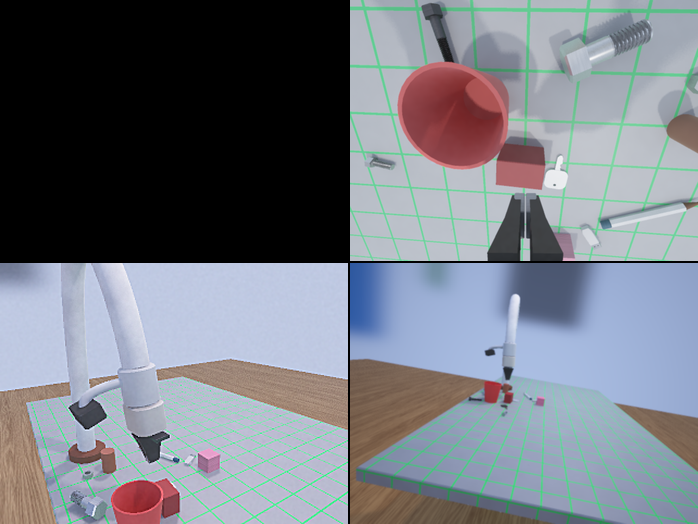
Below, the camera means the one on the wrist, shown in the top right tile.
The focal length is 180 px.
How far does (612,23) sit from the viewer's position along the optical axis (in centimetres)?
16.3

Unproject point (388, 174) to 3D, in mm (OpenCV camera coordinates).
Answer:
(-188, 61, 244)

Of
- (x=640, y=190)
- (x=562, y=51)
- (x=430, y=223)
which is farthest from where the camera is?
(x=430, y=223)

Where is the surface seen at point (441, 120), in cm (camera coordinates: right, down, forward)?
(-7.4, -0.9, 15.7)

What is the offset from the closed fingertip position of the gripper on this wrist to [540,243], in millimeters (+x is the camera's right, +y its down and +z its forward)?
(5, -8, -53)

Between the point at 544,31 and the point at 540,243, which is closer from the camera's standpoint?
the point at 540,243

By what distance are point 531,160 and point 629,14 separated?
164 millimetres

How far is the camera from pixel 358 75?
0.197 m

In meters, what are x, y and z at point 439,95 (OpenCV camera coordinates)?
(-0.073, -0.030, 0.152)

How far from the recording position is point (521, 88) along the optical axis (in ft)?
0.623

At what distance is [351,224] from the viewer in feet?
0.940

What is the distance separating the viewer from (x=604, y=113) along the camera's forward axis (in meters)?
0.194

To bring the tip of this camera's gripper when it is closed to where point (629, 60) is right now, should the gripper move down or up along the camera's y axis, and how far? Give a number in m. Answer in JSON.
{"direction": "up", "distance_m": 0.120}

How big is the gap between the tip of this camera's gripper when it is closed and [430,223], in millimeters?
231

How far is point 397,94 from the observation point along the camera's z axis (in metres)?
0.202

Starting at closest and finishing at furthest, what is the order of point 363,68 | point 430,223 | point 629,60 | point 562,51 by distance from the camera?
point 562,51 < point 629,60 < point 363,68 < point 430,223

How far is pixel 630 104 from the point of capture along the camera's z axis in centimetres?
18.8

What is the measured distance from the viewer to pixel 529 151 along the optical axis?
0.200 meters

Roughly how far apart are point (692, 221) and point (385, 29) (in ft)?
1.438

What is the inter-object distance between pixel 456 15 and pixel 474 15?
18 millimetres

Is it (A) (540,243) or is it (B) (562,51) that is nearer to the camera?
(A) (540,243)

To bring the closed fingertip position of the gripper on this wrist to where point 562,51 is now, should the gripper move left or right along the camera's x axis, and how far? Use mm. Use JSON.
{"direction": "right", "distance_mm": 33}

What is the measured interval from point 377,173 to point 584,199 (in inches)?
11.31

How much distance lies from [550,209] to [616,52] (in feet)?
0.676

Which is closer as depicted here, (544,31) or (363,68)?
(544,31)

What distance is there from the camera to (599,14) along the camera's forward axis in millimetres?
161

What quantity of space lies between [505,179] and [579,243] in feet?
0.589
